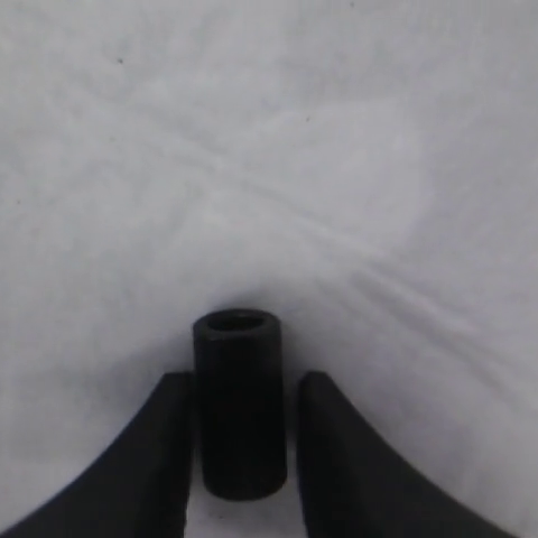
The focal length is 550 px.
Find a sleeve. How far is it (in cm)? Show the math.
Position in the image: (240, 404)
Edge pixels: (237, 308), (244, 500)
Apparent size = sqrt((244 - 237)^2 + (500 - 308)^2) = 192 px
Real size ≈ 3.6 cm
Depth = focal length * real size / apparent size = 550 * 3.6 / 192 = 10.3 cm
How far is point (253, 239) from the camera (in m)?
0.11
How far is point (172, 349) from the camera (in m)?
0.12
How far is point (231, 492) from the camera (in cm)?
10.4
